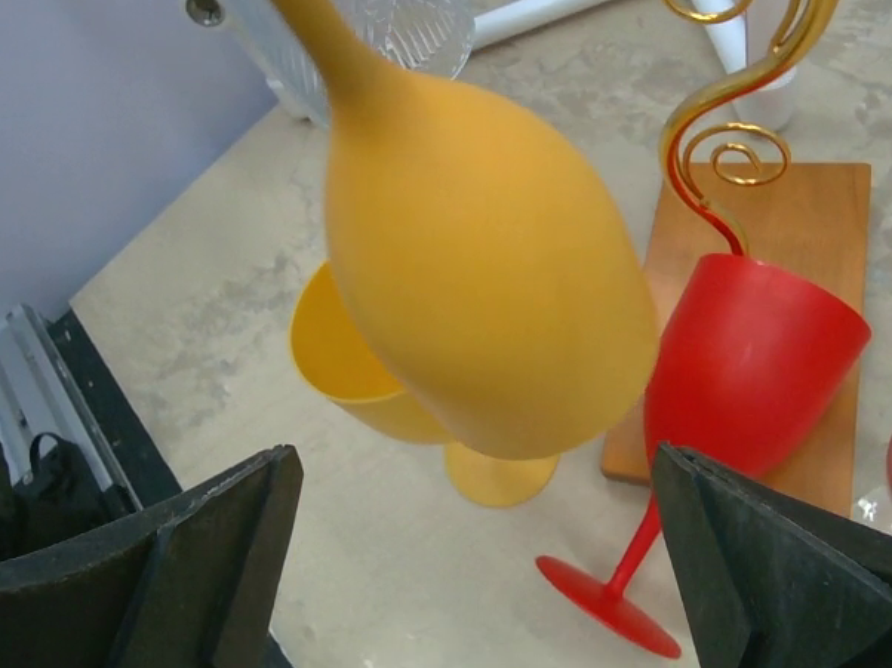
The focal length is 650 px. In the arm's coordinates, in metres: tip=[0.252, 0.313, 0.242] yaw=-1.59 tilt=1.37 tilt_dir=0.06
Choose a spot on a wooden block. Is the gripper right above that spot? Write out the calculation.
Wooden block: pixel (794, 216)
Where the gripper would land: (616, 579)
Gap right in the picture ≈ 0.123 m
Gap up in the picture ≈ 0.198 m
Picture right, in the arm's axes = (cos(yaw), sin(yaw)) = (cos(-1.59), sin(-1.59)) = (-0.019, -1.000)
Picture up, in the arm's axes = (-sin(yaw), cos(yaw)) = (1.000, -0.019)
Move = gap right × picture right + gap up × picture up = 0.123 × (-0.019, -1.000) + 0.198 × (1.000, -0.019) = (0.196, -0.127) m
Goal = tip + move = (0.252, 0.313) + (0.196, -0.127) = (0.448, 0.186) m
Length of the move = √(0.196² + (-0.127)²) = 0.234 m
Lined up (within 0.02 m)? 0.234 ≥ 0.02, so no
